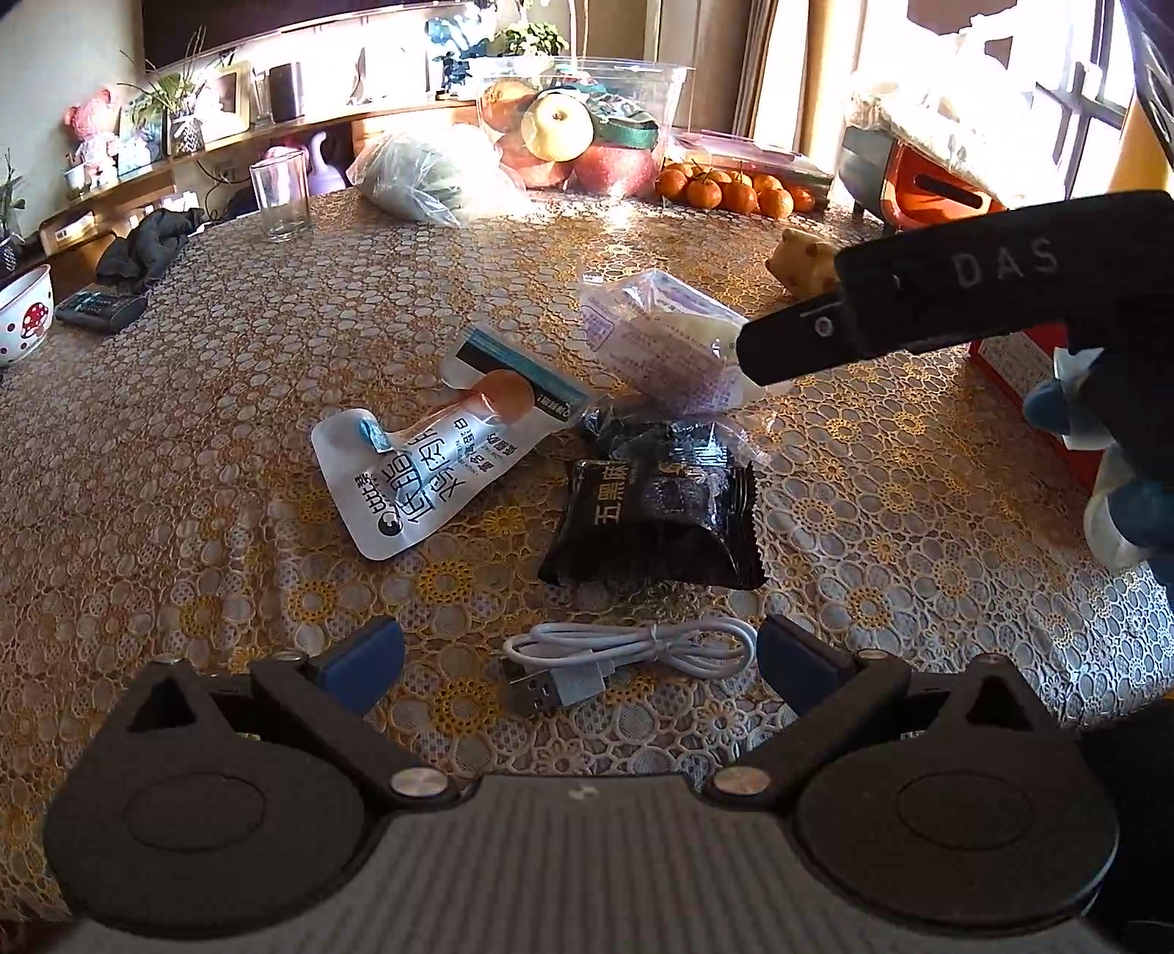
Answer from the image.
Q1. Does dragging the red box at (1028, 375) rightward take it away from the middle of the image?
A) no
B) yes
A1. B) yes

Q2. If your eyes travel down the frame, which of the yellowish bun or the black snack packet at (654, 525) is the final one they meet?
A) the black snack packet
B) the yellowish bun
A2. A) the black snack packet

